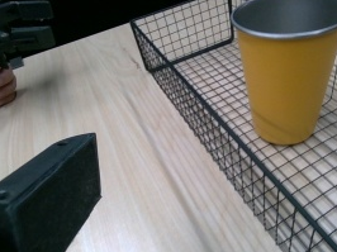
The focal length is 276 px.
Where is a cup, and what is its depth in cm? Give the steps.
Pixel: (288, 72)
Opposite edges: (239, 48), (328, 77)
Size in the image = √((328 − 239)² + (77 − 48)²) = 94 px
Actual size ≈ 6.9 cm
Depth = focal length × actual size / size in the image = 276 × 6.9 / 94 = 20.3 cm
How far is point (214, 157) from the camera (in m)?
0.260
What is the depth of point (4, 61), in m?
0.333
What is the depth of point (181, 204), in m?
0.227
